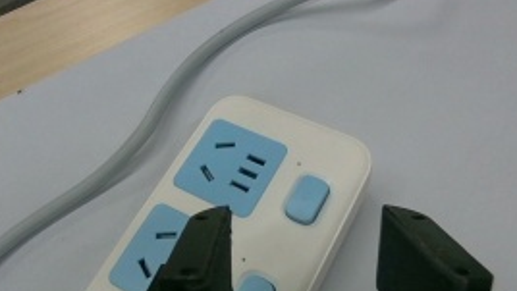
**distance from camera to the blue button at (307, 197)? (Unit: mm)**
Its depth is about 153 millimetres.

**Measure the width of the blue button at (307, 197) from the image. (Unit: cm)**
Looks like 1.1 centimetres.

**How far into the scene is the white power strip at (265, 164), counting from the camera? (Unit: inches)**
The camera is 6.3 inches from the white power strip at (265, 164).

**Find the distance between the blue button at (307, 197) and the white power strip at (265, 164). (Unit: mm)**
That's roughly 22 millimetres.

